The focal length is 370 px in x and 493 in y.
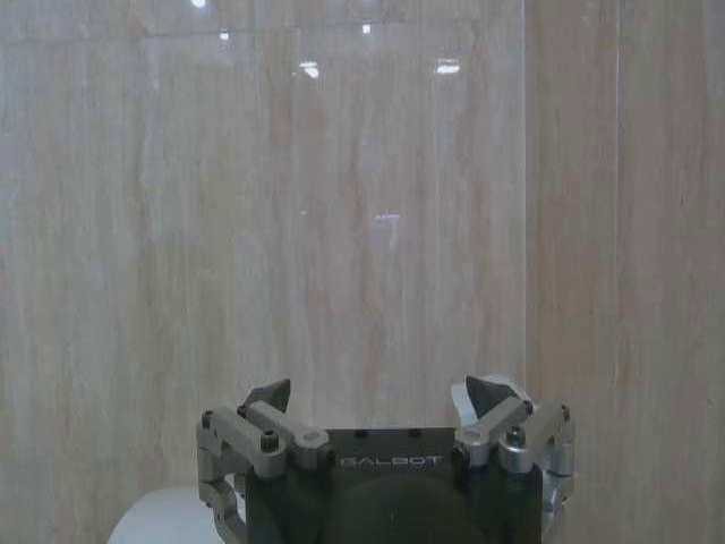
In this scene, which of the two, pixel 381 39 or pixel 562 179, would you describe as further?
pixel 381 39

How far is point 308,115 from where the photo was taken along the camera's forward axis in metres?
0.659

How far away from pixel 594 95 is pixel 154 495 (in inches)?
31.94

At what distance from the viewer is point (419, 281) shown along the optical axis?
2.204ft

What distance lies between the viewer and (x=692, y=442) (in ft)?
1.070

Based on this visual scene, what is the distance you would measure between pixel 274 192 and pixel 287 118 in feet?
0.332

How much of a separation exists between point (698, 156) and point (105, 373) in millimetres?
899

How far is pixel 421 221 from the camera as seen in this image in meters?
0.665

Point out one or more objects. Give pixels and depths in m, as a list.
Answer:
- tiled wall (340, 205): 0.667 m

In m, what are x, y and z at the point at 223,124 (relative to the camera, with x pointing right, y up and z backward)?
(-0.254, 0.208, -0.665)

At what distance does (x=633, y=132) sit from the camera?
0.393 metres

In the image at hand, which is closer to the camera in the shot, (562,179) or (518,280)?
(562,179)

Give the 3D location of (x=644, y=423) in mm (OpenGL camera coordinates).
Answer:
(296, -116, -384)

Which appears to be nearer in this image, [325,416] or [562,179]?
[562,179]

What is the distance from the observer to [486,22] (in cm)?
64.7

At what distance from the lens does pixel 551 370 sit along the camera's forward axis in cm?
58.3

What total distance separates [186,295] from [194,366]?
102 millimetres

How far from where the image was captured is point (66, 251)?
2.257 feet
